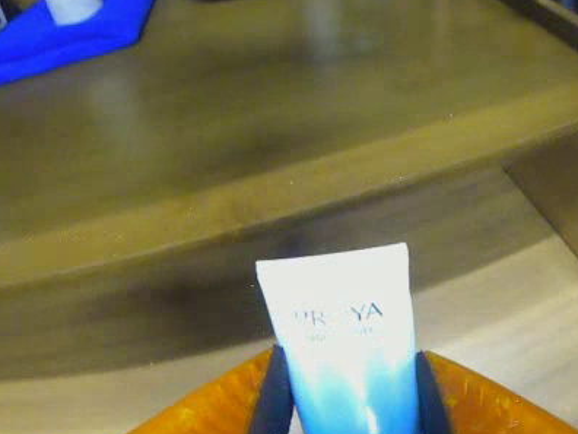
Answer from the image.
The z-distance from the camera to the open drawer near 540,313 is 9.5 inches.
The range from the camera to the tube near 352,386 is 5.3 inches.
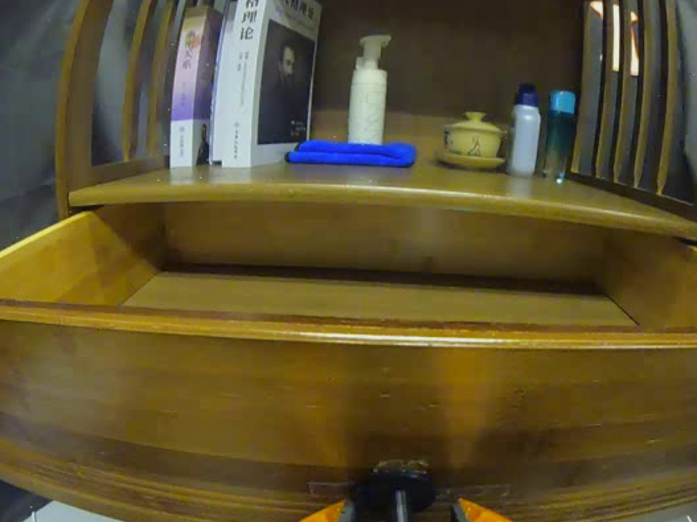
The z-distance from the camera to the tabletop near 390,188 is 11.4 inches.
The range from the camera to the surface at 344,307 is 14.0 inches.
